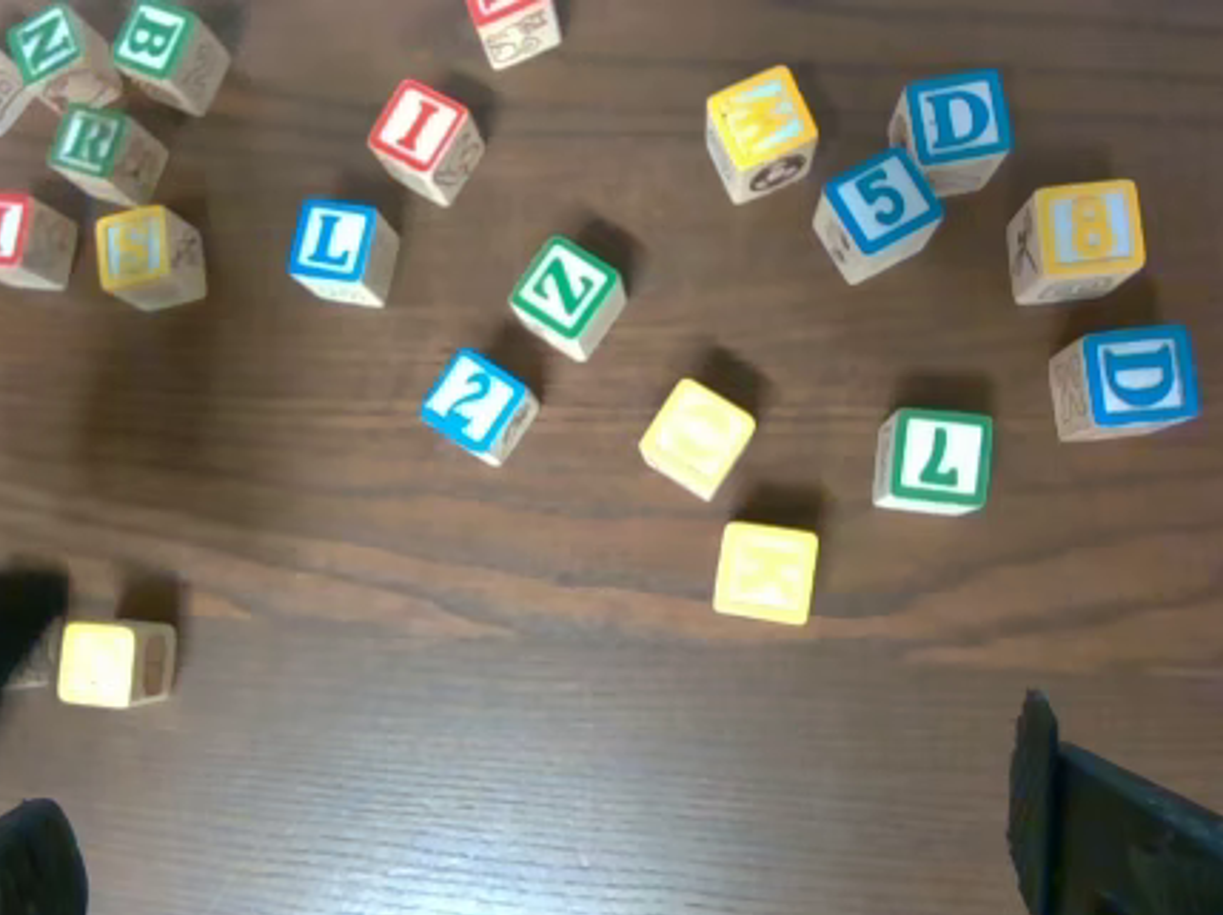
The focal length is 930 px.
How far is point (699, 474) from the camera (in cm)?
31.5
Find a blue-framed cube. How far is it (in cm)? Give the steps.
Position in the image: (477, 403)
Opposite edges: (456, 444), (505, 370)
Apparent size = √((505 − 456)² + (444 − 370)²) = 89 px
Real size ≈ 3.1 cm
Depth = focal length × real size / apparent size = 930 × 3.1 / 89 = 32.4 cm
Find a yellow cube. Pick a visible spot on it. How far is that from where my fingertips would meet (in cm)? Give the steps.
Where the fingertips would meet: at (512, 847), depth ≈ 9.5 cm
Yellow cube: at (699, 437), depth ≈ 31.5 cm
Forward = object depth − fingertip depth = 31.5 − 9.5 = 22.0 cm
Right of the fingertips ≈ 6.3 cm
Down from the fingertips ≈ -5.9 cm
Total distance = √(forward² + right² + down²) = √(22.0² + 6.3² + (-5.9)²) = 23.6 cm
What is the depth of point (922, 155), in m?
0.311
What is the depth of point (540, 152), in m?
0.367
